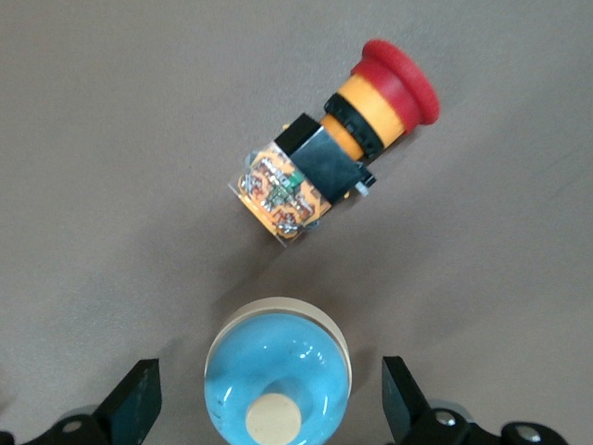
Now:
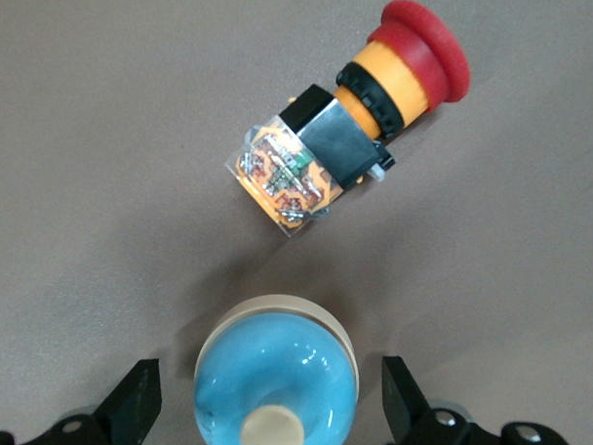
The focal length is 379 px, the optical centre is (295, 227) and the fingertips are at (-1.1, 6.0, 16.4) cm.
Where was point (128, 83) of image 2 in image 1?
[141, 112]
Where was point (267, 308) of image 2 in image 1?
[268, 310]
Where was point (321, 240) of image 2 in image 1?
[315, 248]
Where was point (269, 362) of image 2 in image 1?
[270, 357]
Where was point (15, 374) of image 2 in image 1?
[45, 372]
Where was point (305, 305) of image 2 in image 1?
[303, 307]
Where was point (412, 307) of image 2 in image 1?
[399, 306]
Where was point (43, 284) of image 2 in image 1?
[69, 291]
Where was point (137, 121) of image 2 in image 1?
[149, 145]
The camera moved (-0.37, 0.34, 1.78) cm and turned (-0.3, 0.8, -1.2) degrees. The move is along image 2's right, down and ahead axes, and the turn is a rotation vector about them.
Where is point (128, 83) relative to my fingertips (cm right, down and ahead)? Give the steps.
Same point in image 1: (141, 112)
Lens distortion: small
Without the rotation = (141, 112) rotated by (0.3, -0.8, 1.2) degrees = (137, 106)
Shift in y = 106 - 83 = 23 px
Pixels from centre = 106 - 227 = -121 px
Depth = (focal length * move down - pixels from centre * move ahead) / shift = (379 * 0.34 - (-121) * 1.78) / 23 = (128.86 - (-215.38)) / 23 = 344.24 / 23 = 15.0 cm
Right of the camera = (x - centre x) * depth / focal length = (128 - 295) * 15.0 / 379 = -6.6 cm
Down from the camera = (y - centre y) * depth / focal length = (83 - 227) * 15.0 / 379 = -5.7 cm
Offset = (right, down, depth) - fingertips = (-6.6, -5.7, 15.0) - (-1.1, 6.0, 16.4) = (-5.5, -11.7, -1.4) cm
Would closing now pinch that exact spot? no
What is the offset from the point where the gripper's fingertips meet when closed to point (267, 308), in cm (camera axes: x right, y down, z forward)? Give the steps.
Same point in image 1: (268, 310)
Lens distortion: small
Without the rotation = (268, 310) rotated by (0.3, -0.8, 1.2) degrees = (261, 307)
Shift in x = 261 - 267 = -6 px, too small to triangulate
Estimated depth ≈ 14.5 cm
Right of the camera = (x - centre x) * depth / focal length = (267 - 295) * 14.5 / 379 = -1.1 cm
Down from the camera = (y - centre y) * depth / focal length = (308 - 227) * 14.5 / 379 = 3.1 cm
Offset = (right, down, depth) - fingertips = (-1.1, 3.1, 14.5) - (-1.1, 6.0, 16.4) = (0.0, -2.9, -1.9) cm
Would closing now pinch that exact spot? no
